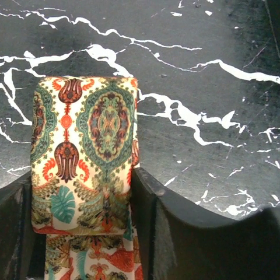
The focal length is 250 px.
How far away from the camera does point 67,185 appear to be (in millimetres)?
111

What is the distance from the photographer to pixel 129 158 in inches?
4.63

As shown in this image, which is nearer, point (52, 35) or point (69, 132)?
point (69, 132)

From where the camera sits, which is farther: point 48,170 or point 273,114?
point 273,114

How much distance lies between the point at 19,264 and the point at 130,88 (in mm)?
91

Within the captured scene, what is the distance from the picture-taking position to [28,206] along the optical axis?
0.109m

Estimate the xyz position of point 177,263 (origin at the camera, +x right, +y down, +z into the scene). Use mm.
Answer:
(10, 33, 68)

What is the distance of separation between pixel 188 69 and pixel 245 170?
76 millimetres

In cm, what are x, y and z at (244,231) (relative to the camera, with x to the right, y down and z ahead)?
(1.7, 1.5, 4.5)

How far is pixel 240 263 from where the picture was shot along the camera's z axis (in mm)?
46

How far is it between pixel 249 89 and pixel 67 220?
5.81 inches

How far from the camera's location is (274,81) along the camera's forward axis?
0.623ft

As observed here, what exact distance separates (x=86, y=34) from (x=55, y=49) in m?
0.024

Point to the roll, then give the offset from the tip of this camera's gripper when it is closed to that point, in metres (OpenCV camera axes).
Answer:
(86, 154), offset (0.007, -0.013, -0.033)

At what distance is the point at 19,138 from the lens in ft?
0.487

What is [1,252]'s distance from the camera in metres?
0.076

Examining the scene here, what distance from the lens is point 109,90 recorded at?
0.119m

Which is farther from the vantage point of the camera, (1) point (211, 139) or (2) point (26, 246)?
(1) point (211, 139)
